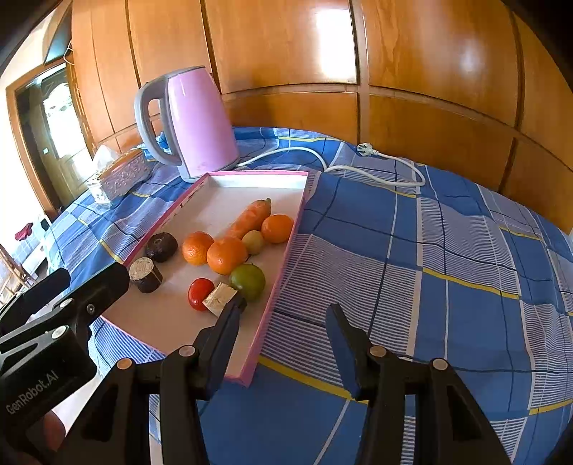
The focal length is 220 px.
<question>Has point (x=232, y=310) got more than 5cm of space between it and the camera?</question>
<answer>Yep</answer>
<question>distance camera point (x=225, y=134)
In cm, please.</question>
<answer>38.8cm, roughly.</answer>
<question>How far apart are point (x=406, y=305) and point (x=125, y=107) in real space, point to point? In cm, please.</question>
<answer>Estimated: 112.4cm.</answer>
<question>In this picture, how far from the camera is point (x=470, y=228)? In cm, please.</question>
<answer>Close to 24.4cm.</answer>
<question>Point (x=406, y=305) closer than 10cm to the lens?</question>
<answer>Nope</answer>
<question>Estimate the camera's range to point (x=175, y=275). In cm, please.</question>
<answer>23.4cm, roughly.</answer>
